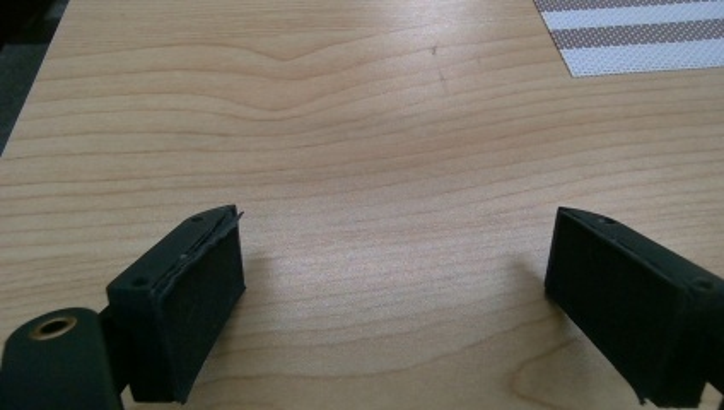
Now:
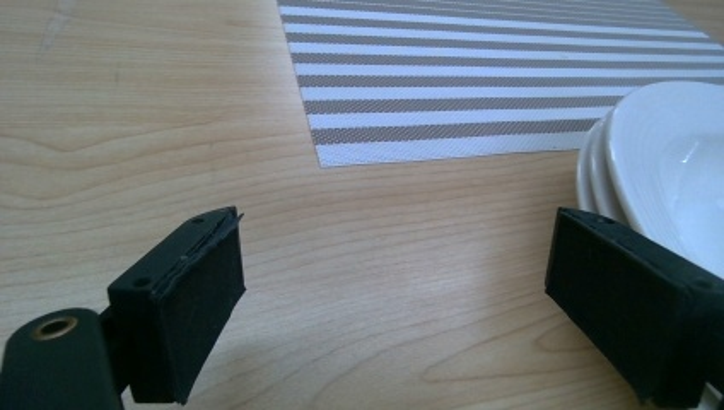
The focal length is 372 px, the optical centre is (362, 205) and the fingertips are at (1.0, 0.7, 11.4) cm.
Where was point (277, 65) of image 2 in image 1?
out of view
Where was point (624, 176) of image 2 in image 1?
out of view
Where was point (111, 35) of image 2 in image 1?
out of view
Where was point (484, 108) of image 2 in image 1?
out of view
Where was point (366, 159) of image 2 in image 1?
[631, 66]
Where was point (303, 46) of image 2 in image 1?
out of view
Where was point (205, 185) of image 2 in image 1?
[438, 97]
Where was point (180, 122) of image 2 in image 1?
[394, 25]
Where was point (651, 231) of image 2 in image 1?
out of view
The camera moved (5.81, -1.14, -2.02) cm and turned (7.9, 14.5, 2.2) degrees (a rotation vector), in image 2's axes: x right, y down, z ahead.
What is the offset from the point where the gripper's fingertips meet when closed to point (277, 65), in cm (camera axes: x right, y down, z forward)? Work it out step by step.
Same point in image 1: out of view, so can't triangulate
Depth by eye ≈ 21.4 cm
Right of the camera = (x − centre x) × depth ÷ focal length = (277 − 362) × 21.4 ÷ 372 = -4.9 cm
Down from the camera = (y − centre y) × depth ÷ focal length = (65 − 205) × 21.4 ÷ 372 = -8.1 cm
From the fingertips = (right, down, depth) − fingertips = (-4.9, -8.1, 21.4) − (1.0, 0.7, 11.4) = (-5.9, -8.8, 10.0) cm
Would the fingertips close on that exact spot? no
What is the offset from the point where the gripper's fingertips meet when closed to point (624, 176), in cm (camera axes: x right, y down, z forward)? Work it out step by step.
Same point in image 1: out of view, so can't triangulate
Depth by eye ≈ 13.3 cm
Right of the camera = (x − centre x) × depth ÷ focal length = (624 − 362) × 13.3 ÷ 372 = 9.4 cm
Down from the camera = (y − centre y) × depth ÷ focal length = (176 − 205) × 13.3 ÷ 372 = -1.0 cm
From the fingertips = (right, down, depth) − fingertips = (9.4, -1.0, 13.3) − (1.0, 0.7, 11.4) = (8.4, -1.7, 1.9) cm
Would the fingertips close on that exact spot? no
